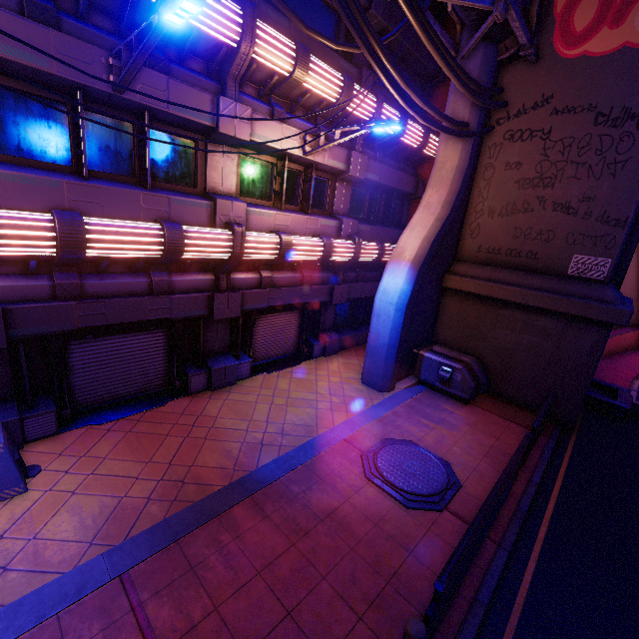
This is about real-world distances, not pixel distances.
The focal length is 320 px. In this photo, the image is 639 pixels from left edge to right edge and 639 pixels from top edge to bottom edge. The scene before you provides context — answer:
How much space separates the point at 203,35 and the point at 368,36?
3523mm

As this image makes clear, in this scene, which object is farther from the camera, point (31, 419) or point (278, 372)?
point (278, 372)

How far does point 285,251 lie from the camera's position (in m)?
9.40

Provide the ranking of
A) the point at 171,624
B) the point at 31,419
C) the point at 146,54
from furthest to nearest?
the point at 31,419 → the point at 146,54 → the point at 171,624

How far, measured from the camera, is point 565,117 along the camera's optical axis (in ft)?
31.6

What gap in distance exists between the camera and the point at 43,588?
4.28 meters

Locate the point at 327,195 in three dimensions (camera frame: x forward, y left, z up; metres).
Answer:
(11.72, -0.31, 4.56)

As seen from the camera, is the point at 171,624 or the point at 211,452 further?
the point at 211,452

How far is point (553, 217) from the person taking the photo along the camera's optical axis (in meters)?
10.1

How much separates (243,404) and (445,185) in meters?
9.37

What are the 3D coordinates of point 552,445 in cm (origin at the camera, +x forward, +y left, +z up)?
(898, -655, -355)

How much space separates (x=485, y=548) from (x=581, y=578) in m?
1.67

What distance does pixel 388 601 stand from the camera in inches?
183

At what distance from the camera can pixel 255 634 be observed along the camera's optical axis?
161 inches

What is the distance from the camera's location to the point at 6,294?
605 centimetres

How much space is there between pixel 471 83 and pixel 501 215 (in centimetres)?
420

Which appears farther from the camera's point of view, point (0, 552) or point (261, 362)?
point (261, 362)

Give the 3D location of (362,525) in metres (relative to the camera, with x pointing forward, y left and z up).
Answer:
(5.81, -0.79, -3.75)

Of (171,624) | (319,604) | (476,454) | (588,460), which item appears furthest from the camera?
(588,460)

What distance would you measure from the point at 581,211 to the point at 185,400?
12917mm

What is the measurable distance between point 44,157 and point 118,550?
7.18 meters

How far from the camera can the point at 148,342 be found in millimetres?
8500

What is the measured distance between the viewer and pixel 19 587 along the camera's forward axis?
428cm
